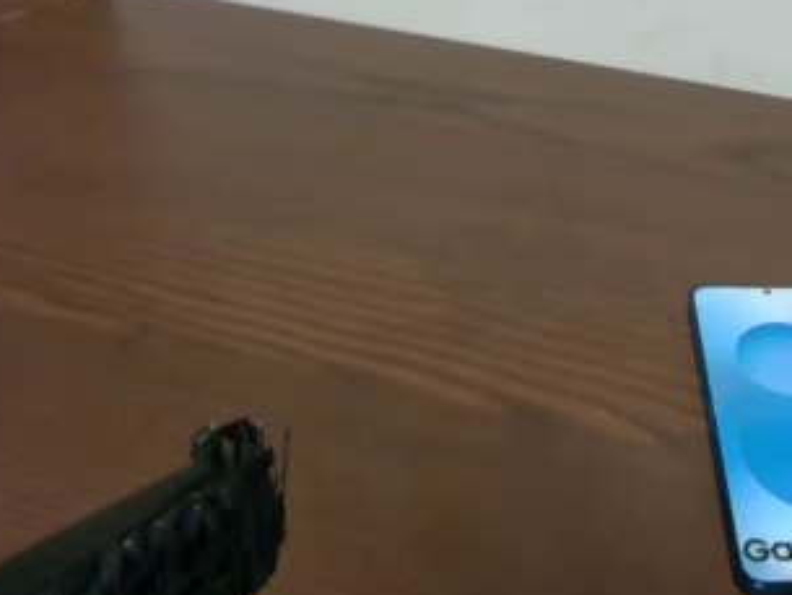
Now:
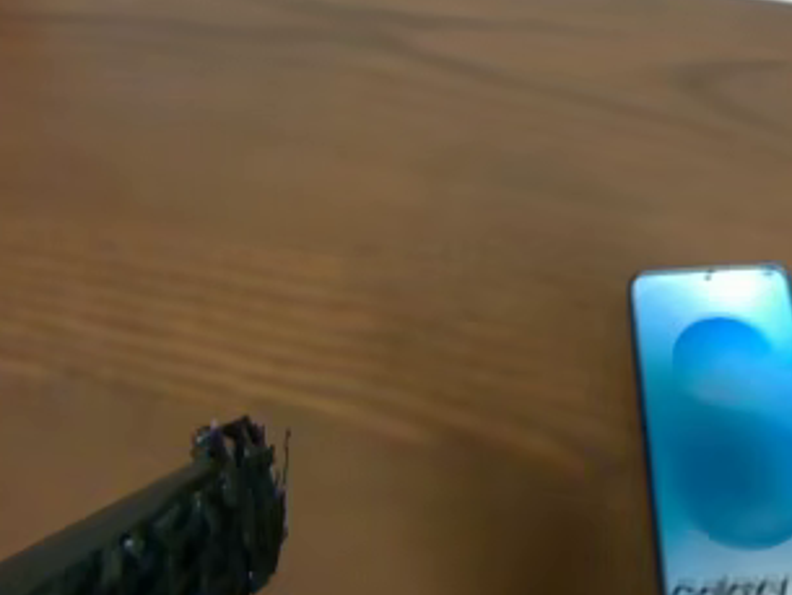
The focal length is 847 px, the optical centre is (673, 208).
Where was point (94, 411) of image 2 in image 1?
[165, 360]
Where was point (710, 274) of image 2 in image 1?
[768, 290]
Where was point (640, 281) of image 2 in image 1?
[700, 292]
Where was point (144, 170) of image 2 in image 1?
[232, 183]
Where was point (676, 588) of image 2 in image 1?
[749, 541]
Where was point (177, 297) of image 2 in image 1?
[255, 278]
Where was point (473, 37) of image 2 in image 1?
[541, 111]
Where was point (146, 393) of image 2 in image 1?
[217, 350]
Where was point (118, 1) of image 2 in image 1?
[221, 66]
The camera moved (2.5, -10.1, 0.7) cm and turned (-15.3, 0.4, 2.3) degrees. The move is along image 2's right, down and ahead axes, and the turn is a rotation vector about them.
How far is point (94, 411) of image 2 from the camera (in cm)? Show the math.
Same point in image 1: (165, 360)
Lens distortion: too large to triangulate
Estimated depth ≈ 32.7 cm
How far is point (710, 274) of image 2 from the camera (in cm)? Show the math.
Same point in image 1: (768, 290)
Lens distortion: small
Corrected for the turn = (768, 290) rotated by (15.3, -0.4, -2.3) degrees = (762, 58)
Disparity in y = 58 − 274 = -216 px
Pixels from centre = 58 − 208 = -150 px
Depth = (focal length × move down − pixels from centre × move ahead) ÷ disparity = (847 × (-10.1) − (-150) × 0.7) ÷ (-216) = (-8554.7 − (-105)) ÷ (-216) = -8449.7 ÷ (-216) = 39.1 cm
